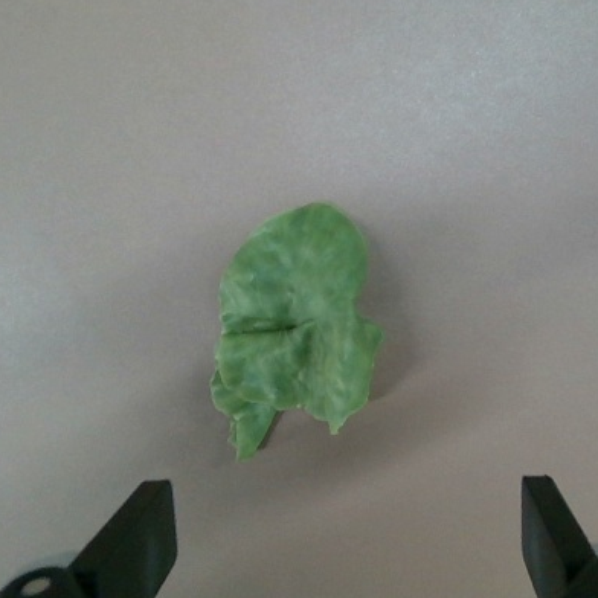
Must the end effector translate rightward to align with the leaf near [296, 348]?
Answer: No
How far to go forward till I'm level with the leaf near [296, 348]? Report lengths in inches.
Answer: It's 5.7 in.
